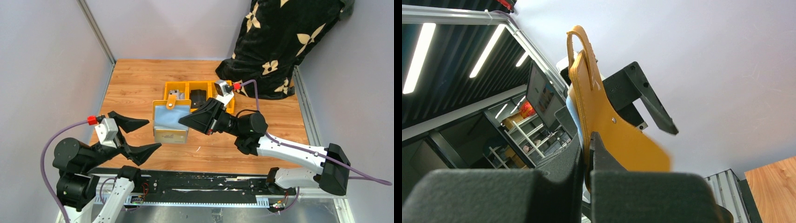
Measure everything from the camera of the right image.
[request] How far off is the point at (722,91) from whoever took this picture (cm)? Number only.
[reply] 57.8
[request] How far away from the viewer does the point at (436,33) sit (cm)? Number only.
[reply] 226.7
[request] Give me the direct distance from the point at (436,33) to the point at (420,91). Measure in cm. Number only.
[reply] 100.2
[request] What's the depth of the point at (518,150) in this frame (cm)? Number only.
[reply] 430.4
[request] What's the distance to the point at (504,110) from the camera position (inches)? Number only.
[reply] 178.5
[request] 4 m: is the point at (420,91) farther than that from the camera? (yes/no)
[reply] No
